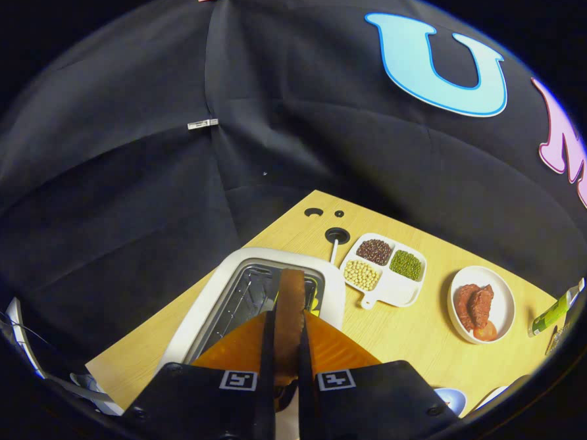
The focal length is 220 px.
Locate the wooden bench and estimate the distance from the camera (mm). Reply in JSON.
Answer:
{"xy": [408, 327], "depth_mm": 265}

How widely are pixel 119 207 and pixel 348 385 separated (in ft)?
1.97

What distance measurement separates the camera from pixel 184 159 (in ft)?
1.80

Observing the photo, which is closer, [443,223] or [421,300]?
[421,300]

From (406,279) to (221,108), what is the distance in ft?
2.29

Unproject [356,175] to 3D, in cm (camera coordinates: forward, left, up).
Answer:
(54.5, -16.6, 13.5)

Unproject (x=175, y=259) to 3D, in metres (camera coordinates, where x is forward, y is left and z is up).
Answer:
(0.598, 0.372, -0.138)

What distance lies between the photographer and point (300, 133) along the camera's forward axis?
0.55 m

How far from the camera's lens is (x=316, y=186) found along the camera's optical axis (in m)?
0.64

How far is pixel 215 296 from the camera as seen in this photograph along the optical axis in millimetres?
161

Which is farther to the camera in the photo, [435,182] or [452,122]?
[435,182]

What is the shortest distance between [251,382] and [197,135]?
66.9 cm

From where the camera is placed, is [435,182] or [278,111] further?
[278,111]

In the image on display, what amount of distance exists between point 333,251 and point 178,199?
1.545 feet

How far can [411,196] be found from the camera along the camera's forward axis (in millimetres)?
483

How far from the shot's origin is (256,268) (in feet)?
0.64

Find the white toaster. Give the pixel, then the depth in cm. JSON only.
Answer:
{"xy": [220, 294], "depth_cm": 16.4}

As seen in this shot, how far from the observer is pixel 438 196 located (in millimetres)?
438

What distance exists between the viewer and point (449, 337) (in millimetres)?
237
